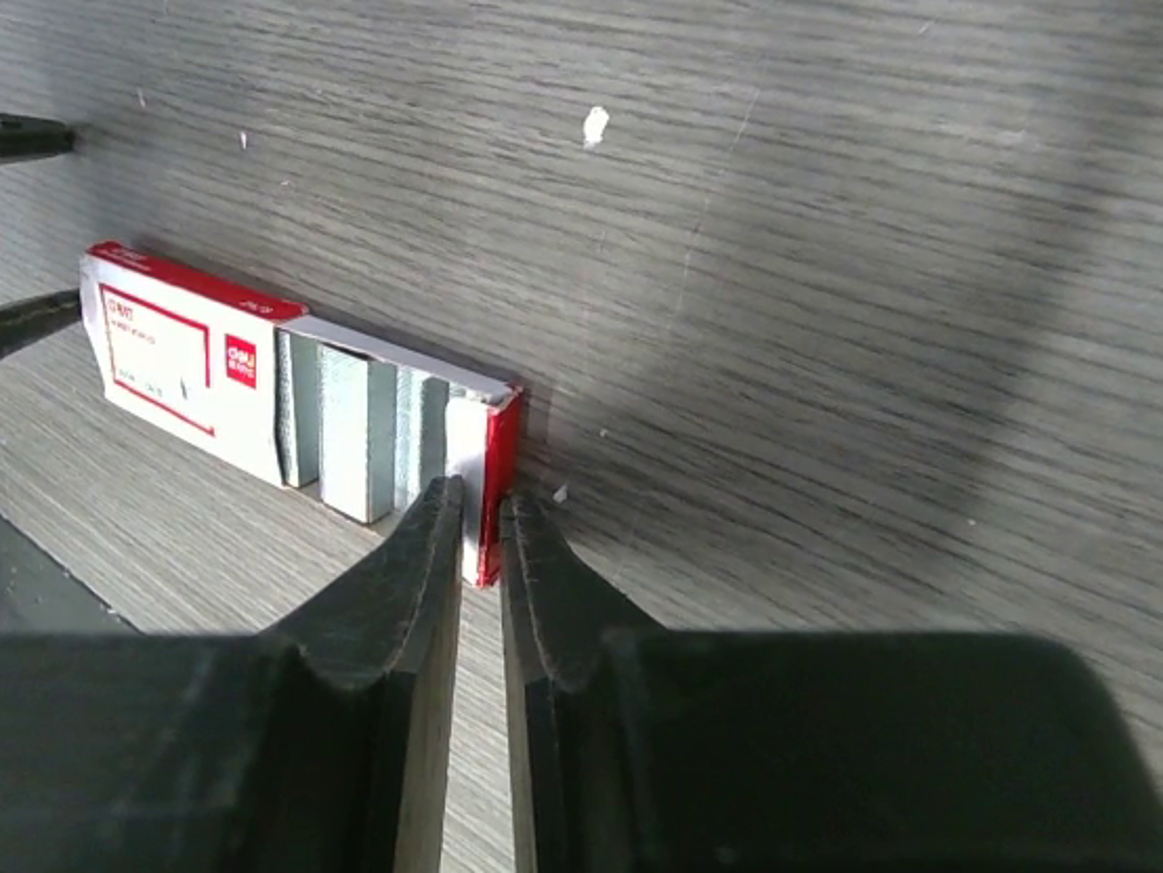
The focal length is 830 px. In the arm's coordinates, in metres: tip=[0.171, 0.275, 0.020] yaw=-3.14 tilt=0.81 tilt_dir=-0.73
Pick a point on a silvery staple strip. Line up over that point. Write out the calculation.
Silvery staple strip: pixel (357, 387)
Spot straight below the gripper: (479, 501)
Offset right in the image ≈ -0.026 m
Offset up in the image ≈ 0.018 m
Image right, in the arm's axes = (cos(yaw), sin(yaw)) = (cos(-3.14), sin(-3.14)) = (-1.000, -0.002)
Image up, in the arm's axes = (-sin(yaw), cos(yaw)) = (0.002, -1.000)
Move = offset right × image right + offset up × image up = -0.026 × (-1.000, -0.002) + 0.018 × (0.002, -1.000) = (0.026, -0.018) m
Target = tip + move = (0.171, 0.275) + (0.026, -0.018) = (0.197, 0.257) m
Distance to move = √(0.026² + (-0.018)²) = 0.032 m
Lined up before the move (within 0.02 m)? 0.032 ≥ 0.02, so no
